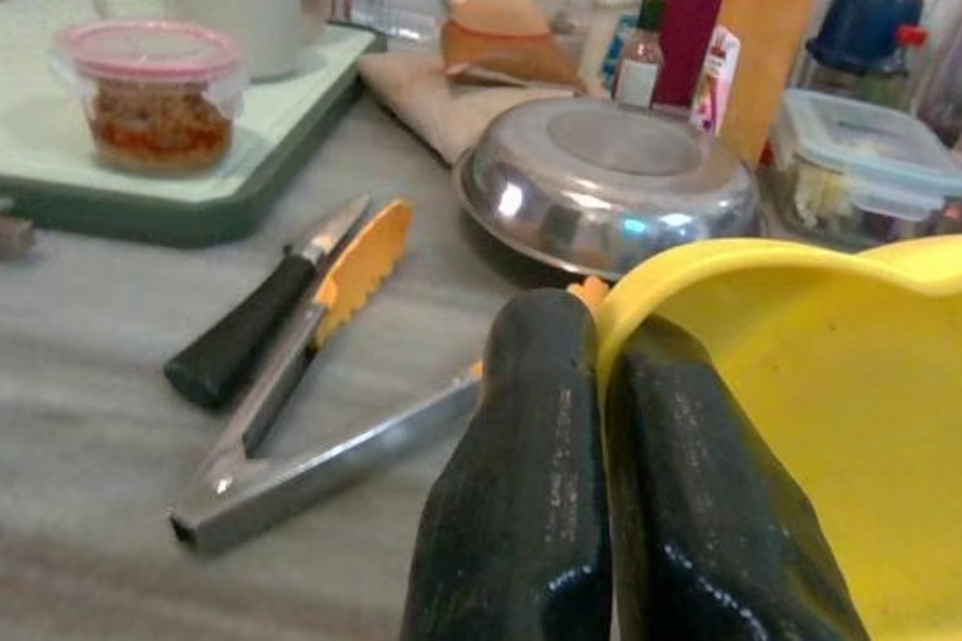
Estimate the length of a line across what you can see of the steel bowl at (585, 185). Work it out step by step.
True size ≈ 16.0 cm
Edges: (462, 158), (757, 225)
Size in the image = √((757 - 462)² + (225 - 158)²) = 303 px
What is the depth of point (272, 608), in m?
0.196
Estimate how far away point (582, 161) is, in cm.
36.0
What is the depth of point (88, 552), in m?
0.200
